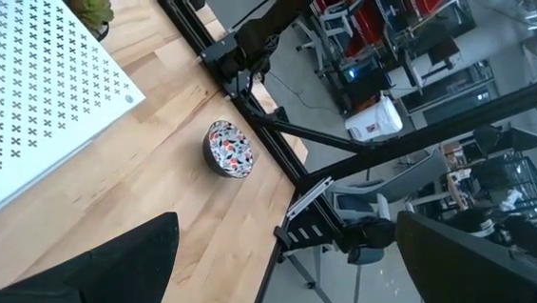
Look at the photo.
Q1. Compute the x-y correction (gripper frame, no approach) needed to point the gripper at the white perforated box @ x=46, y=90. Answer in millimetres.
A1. left by 215 mm; up by 31 mm

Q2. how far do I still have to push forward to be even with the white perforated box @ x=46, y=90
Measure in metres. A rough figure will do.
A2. 0.20 m

